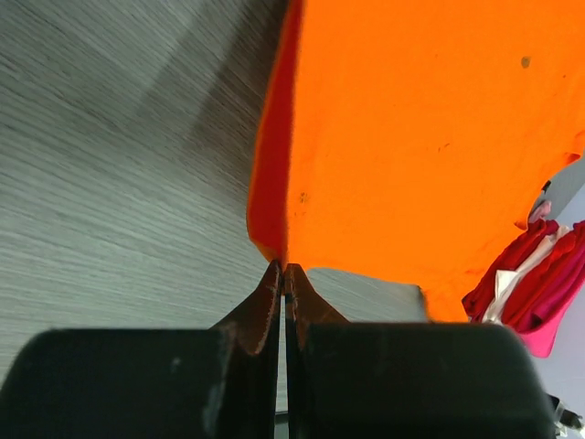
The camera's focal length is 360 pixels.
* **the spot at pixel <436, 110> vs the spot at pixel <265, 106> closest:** the spot at pixel <265, 106>
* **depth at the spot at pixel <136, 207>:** 17.3 centimetres
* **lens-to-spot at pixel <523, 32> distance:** 30.1 centimetres
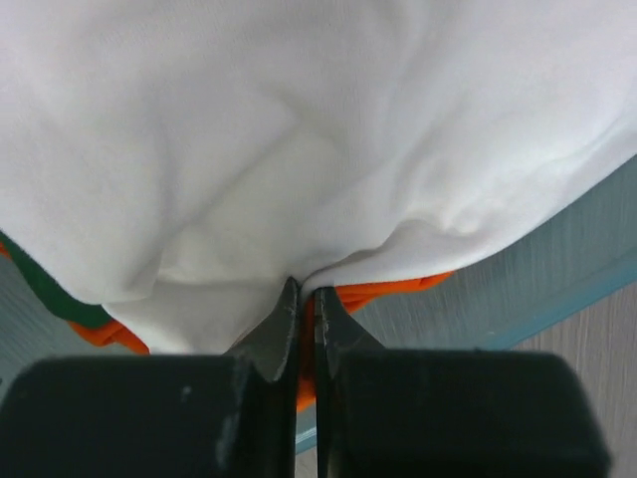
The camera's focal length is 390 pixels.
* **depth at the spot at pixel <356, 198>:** 13.6 centimetres
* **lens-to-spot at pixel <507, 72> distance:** 13.2 centimetres
